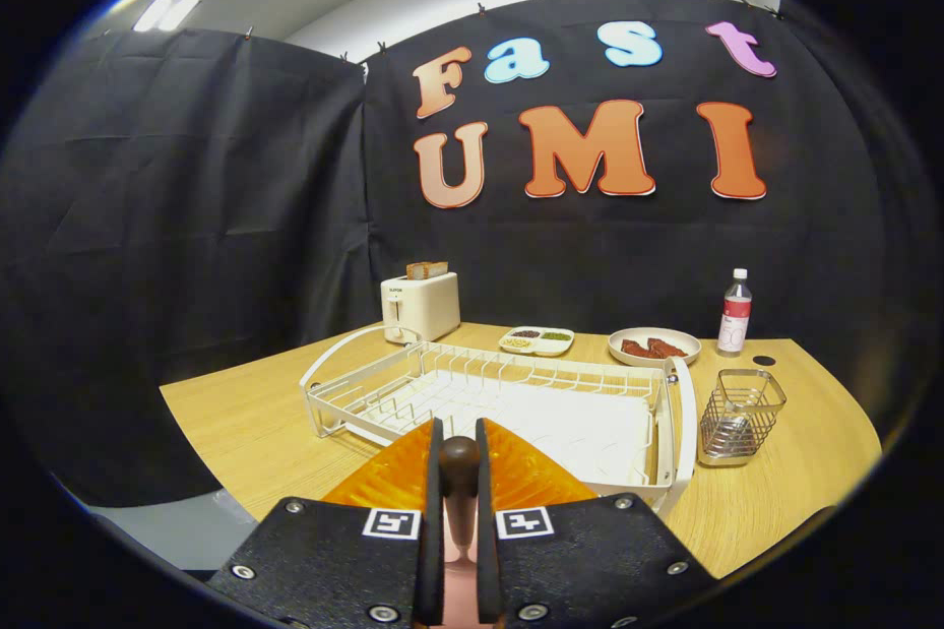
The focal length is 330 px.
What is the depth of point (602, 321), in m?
0.815
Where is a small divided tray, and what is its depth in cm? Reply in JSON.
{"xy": [537, 340], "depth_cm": 70.2}
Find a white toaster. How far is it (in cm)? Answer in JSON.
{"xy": [420, 306], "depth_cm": 69.9}
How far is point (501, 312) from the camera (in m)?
0.977
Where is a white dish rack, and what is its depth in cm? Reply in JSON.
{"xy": [508, 404], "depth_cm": 43.2}
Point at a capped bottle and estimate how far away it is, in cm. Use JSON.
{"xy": [735, 313], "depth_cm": 47.5}
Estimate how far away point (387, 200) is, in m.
1.157
